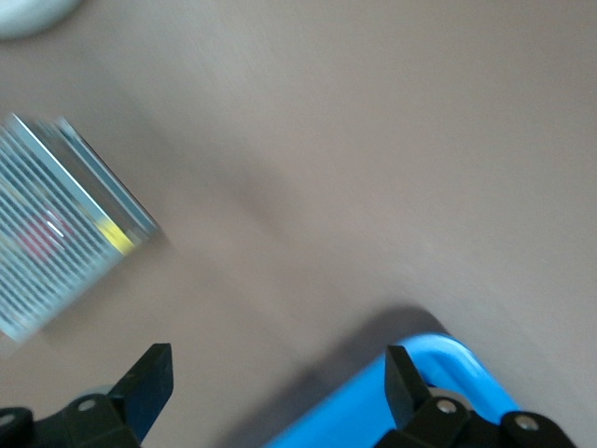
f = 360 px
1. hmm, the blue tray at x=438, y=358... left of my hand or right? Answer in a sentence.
Relative to my fingers, the blue tray at x=438, y=358 is on my right.
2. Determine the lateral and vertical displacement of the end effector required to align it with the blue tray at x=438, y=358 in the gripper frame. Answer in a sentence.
To line the gripper up with the blue tray at x=438, y=358 in its own frame, it should move 11.4 centimetres right and 4.6 centimetres down.
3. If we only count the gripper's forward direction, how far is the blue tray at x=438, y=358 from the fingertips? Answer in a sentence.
Only counting the approach direction, the blue tray at x=438, y=358 is forward of the fingertip plane by 10.4 centimetres.
